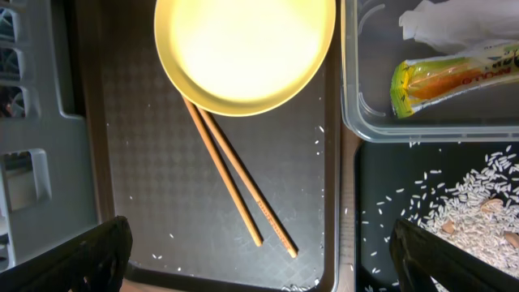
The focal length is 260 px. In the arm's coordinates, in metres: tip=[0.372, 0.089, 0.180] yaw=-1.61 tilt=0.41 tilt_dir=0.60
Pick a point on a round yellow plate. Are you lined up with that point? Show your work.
Round yellow plate: at (242, 48)
Where the gripper would land: (303, 161)
Gap right in the image ≈ -0.066 m
Gap up in the image ≈ 0.118 m
Image right, in the arm's axes = (cos(yaw), sin(yaw)) = (cos(-1.61), sin(-1.61)) = (-0.039, -0.999)
Image up, in the arm's axes = (-sin(yaw), cos(yaw)) = (0.999, -0.039)
Move = gap right · image right + gap up · image up = -0.066 · (-0.039, -0.999) + 0.118 · (0.999, -0.039) = (0.120, 0.061) m
New position = tip + move = (0.372, 0.089) + (0.120, 0.061) = (0.492, 0.150) m
Distance to move = √(0.120² + 0.061²) = 0.135 m
Lined up (within 0.02 m)? 0.135 ≥ 0.02, so no
